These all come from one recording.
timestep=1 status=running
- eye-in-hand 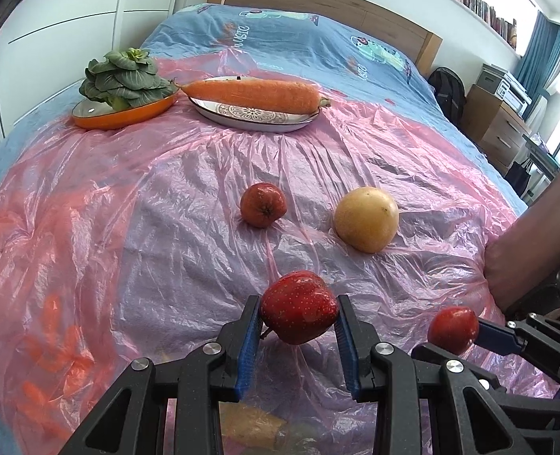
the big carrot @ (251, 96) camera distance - 0.284m
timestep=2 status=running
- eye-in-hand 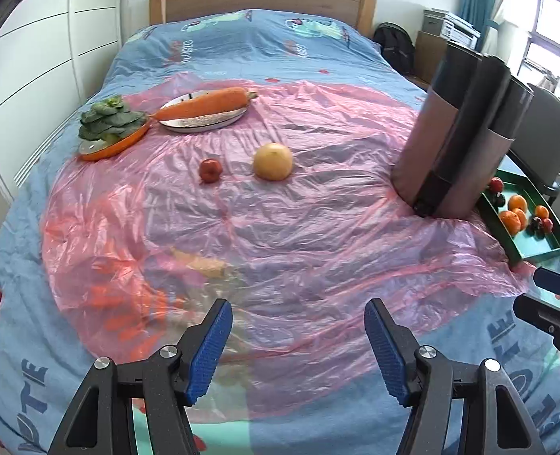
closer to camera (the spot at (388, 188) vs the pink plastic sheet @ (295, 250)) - the pink plastic sheet @ (295, 250)
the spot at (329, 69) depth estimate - 0.771m
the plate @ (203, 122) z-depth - 0.411m
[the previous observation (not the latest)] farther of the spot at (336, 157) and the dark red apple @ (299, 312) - the spot at (336, 157)
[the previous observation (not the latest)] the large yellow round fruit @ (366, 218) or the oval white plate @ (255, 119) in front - the large yellow round fruit
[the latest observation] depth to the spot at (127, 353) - 0.167m
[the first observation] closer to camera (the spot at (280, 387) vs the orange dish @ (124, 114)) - the spot at (280, 387)
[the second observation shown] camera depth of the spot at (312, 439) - 0.127m
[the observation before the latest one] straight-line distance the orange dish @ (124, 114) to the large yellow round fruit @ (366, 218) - 0.289m
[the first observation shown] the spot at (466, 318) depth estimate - 0.102m
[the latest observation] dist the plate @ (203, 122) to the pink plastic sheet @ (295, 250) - 0.318m
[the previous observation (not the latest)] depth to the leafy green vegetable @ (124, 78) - 0.227m
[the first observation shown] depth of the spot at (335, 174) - 0.232m
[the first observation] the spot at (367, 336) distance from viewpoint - 0.081m
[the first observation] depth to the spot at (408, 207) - 0.218m
